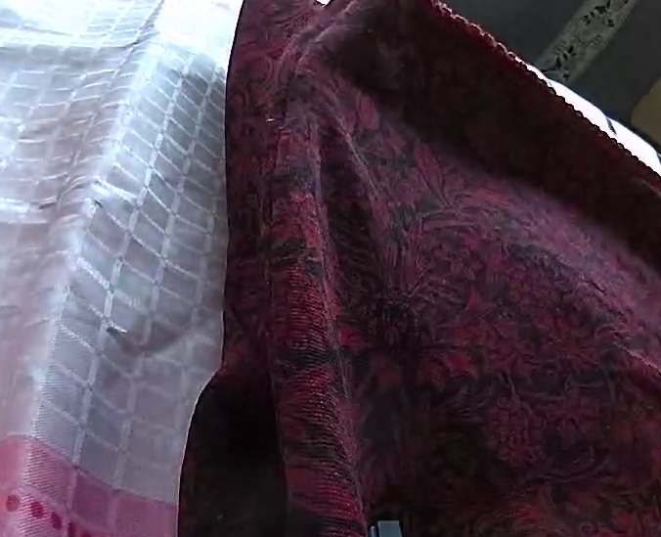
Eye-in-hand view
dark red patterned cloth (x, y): (513, 345)
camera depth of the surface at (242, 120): 195mm
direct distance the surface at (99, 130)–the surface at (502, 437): 151mm
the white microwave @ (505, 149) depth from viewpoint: no white microwave in this image
